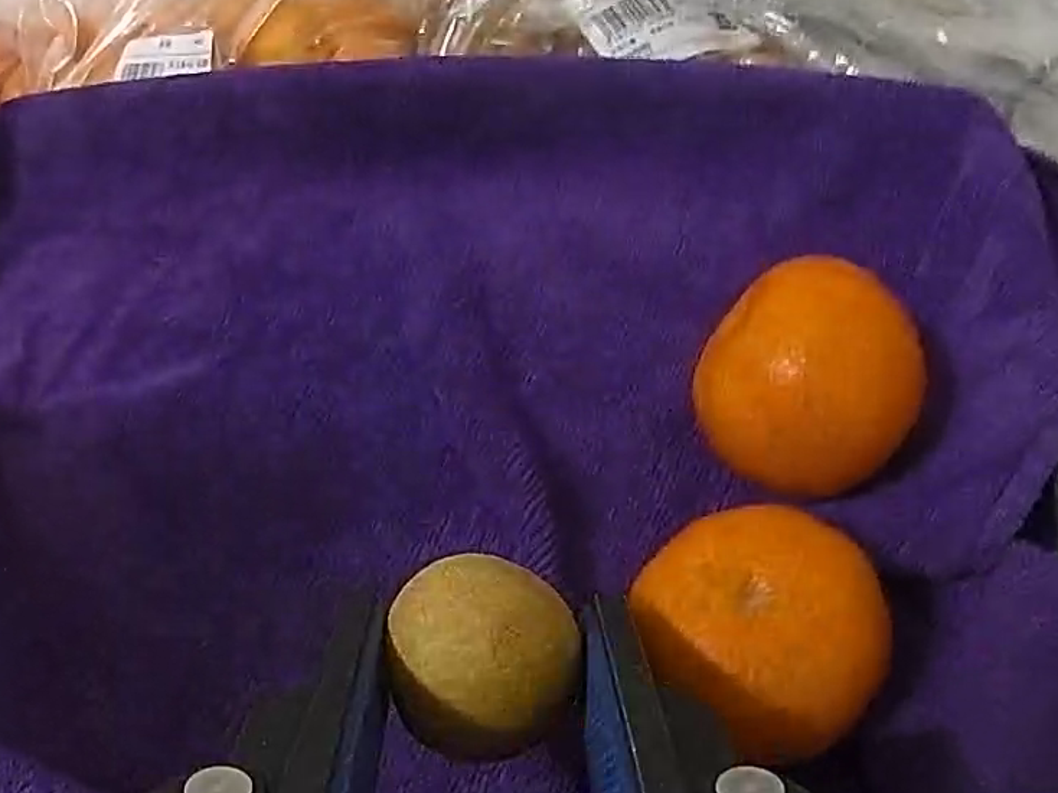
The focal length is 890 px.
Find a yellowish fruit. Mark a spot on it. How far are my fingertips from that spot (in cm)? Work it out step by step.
Where the fingertips would meet: pixel (493, 643), depth ≈ 12.9 cm
Yellowish fruit: pixel (485, 665), depth ≈ 10.3 cm
Forward = object depth − fingertip depth = 10.3 − 12.9 = -2.6 cm
Right of the fingertips ≈ -0.1 cm
Down from the fingertips ≈ -0.5 cm
Distance = √(forward² + right² + down²) = √((-2.6)² + (-0.1)² + (-0.5)²) = 2.6 cm
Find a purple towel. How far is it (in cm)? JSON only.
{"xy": [277, 340], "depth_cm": 21.6}
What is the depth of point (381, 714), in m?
0.10
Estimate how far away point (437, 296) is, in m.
0.22
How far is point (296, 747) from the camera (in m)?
0.08
